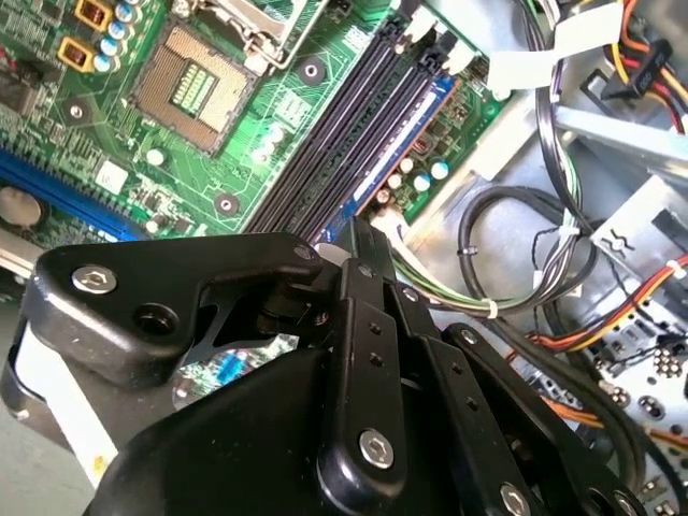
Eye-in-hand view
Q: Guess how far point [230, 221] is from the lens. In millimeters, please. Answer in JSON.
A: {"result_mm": 214}
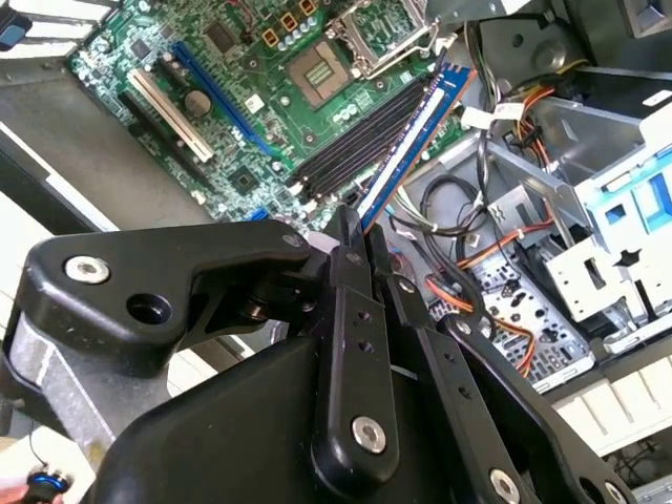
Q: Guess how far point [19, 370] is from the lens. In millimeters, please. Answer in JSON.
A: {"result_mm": 72}
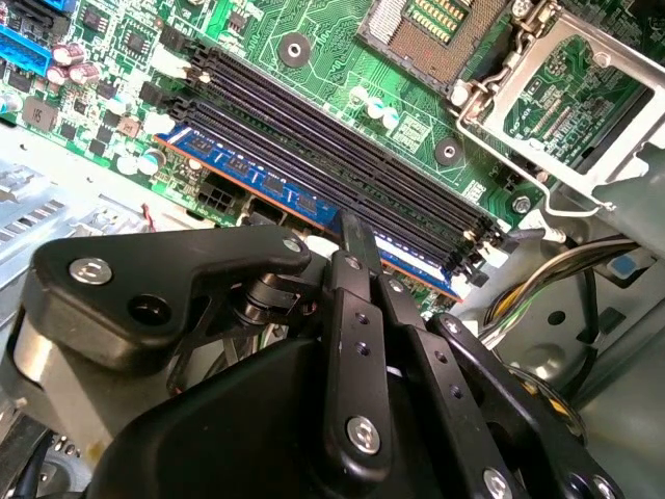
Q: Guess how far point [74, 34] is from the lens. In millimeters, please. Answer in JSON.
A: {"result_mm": 148}
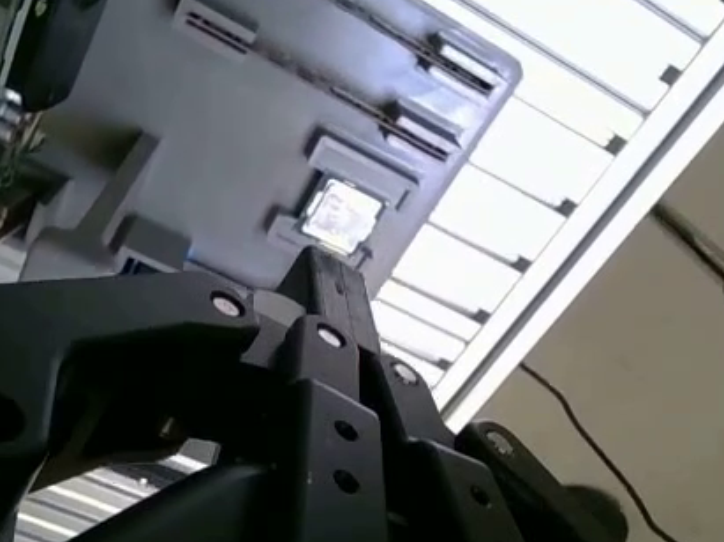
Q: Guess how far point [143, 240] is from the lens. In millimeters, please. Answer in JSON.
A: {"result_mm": 346}
